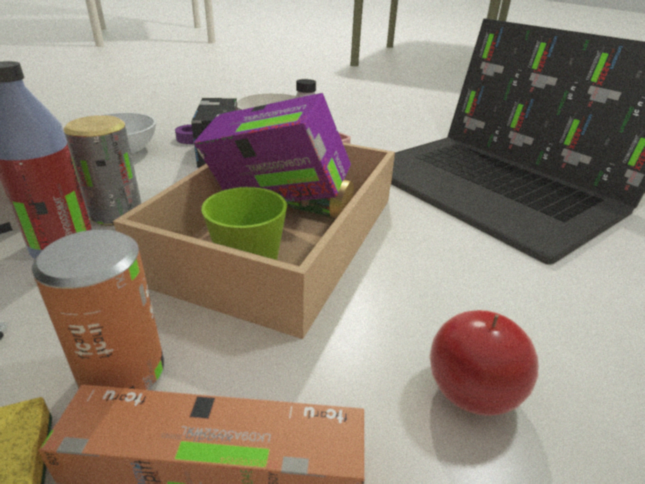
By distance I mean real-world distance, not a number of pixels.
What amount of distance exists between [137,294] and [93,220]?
297mm

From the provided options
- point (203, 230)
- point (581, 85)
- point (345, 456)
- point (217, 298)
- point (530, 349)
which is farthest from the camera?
point (581, 85)

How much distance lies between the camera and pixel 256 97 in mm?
905

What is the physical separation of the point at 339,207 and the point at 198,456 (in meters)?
0.350

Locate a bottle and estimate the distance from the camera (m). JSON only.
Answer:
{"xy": [36, 166], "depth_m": 0.441}

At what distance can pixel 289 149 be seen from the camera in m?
0.472

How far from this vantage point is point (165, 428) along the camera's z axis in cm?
28.8

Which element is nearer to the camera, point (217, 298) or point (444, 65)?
point (217, 298)

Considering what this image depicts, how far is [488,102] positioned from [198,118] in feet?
1.595

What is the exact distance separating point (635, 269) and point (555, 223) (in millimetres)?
102

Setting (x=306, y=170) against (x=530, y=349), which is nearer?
(x=530, y=349)

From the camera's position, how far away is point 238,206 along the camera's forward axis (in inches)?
19.29

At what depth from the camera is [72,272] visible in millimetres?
284

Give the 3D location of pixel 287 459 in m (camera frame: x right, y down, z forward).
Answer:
(-0.021, 0.133, 0.273)

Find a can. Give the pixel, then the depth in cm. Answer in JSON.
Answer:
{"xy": [101, 309], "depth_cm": 29.3}

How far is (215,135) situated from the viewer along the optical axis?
501mm

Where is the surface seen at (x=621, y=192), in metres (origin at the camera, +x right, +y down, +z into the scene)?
(0.426, -0.071, 0.638)

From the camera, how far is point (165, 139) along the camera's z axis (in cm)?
81.7

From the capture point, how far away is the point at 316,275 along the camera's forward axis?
402mm

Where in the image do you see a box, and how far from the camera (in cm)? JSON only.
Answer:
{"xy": [277, 149], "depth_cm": 47.7}

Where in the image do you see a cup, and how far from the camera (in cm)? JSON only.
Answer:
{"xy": [246, 214], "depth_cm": 49.6}
